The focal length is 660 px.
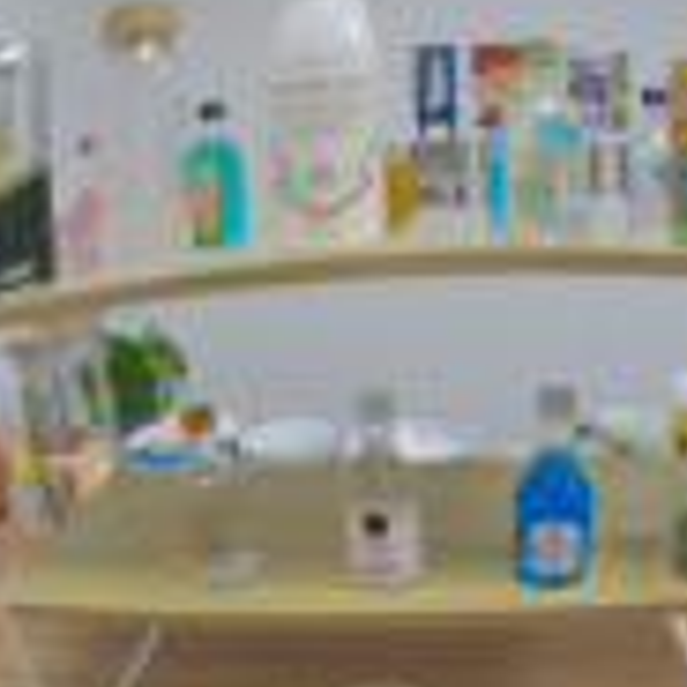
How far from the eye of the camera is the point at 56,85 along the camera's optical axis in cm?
162.4

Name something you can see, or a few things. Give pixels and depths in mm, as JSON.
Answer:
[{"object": "large pale bottle", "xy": [324, 100], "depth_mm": 268}, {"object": "two-level shelf rack", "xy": [414, 593], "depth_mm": 310}, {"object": "red label", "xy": [377, 504], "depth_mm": 305}, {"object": "silver black can", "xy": [3, 175], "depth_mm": 297}, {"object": "blue bottle", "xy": [556, 518], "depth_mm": 291}]

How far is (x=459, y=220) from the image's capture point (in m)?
2.020

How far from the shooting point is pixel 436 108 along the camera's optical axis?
1956mm

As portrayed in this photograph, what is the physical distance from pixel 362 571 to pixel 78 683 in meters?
0.341

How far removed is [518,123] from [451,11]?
191.9 centimetres

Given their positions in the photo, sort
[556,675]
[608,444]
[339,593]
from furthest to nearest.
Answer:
[608,444]
[556,675]
[339,593]

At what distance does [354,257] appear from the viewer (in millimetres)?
266

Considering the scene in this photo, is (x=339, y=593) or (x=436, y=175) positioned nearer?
(x=339, y=593)

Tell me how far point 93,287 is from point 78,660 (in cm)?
40.2

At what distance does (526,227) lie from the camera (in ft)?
0.893

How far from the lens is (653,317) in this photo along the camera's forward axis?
1.975 meters

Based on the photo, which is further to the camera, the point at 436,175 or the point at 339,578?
the point at 436,175

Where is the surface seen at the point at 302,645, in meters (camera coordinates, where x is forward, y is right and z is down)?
(0.512, -0.041, 0.253)

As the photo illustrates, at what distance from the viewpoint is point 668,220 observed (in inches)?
13.67

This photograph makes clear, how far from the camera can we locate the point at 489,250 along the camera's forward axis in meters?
0.257

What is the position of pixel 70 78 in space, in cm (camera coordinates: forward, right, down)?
(169.5, -82.3, -82.4)

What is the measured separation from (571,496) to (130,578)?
251 mm
